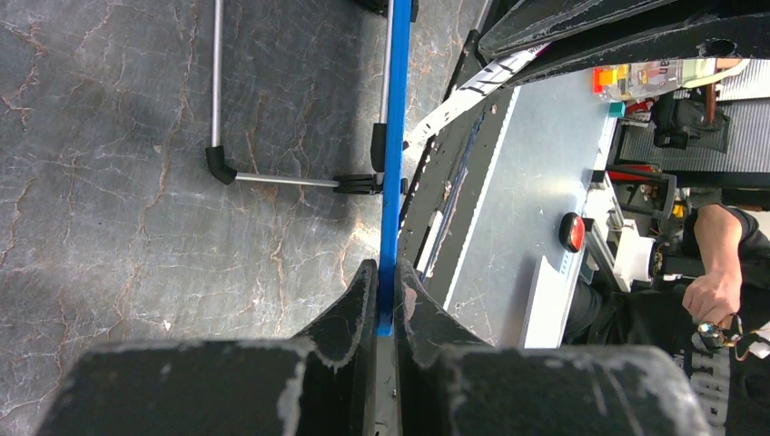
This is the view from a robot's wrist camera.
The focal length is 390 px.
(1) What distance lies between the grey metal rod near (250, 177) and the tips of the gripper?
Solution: Roughly 15.5 cm
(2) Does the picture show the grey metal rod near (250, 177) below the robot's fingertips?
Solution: No
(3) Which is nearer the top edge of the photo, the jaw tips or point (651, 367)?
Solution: The jaw tips
